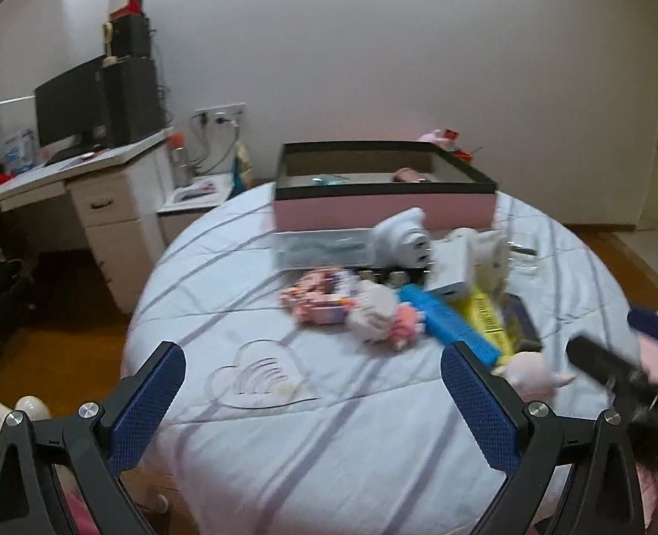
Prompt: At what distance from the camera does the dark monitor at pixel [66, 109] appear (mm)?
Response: Approximately 951mm.

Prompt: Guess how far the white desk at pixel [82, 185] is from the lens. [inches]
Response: I'd say 33.5in.

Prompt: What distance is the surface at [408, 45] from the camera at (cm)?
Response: The camera is 117.0cm from the surface at [408, 45].

